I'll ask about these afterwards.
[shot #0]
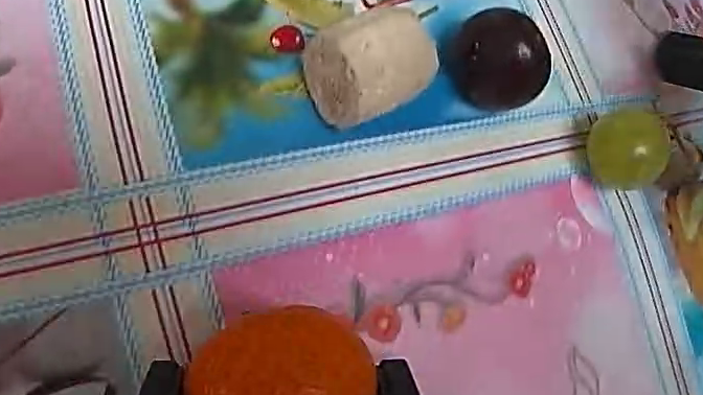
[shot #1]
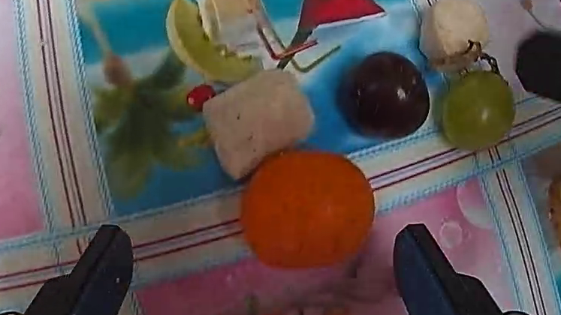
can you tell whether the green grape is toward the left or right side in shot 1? right
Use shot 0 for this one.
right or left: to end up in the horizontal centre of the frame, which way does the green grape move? left
